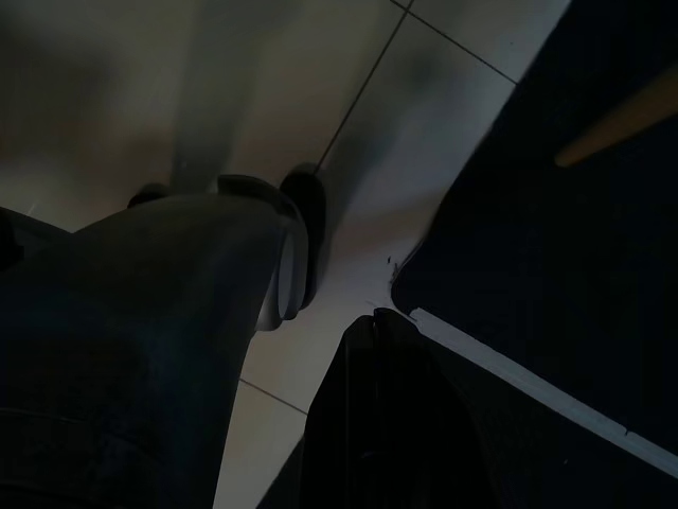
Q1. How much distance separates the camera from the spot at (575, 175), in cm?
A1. 56.8 centimetres.

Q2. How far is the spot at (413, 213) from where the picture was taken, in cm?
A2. 58.6 centimetres.

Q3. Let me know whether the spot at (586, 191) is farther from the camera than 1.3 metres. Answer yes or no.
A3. No.

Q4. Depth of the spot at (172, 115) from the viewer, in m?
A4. 0.570 metres.

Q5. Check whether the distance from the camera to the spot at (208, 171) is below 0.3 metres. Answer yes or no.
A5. No.

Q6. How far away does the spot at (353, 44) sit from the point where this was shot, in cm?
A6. 55.2 centimetres.

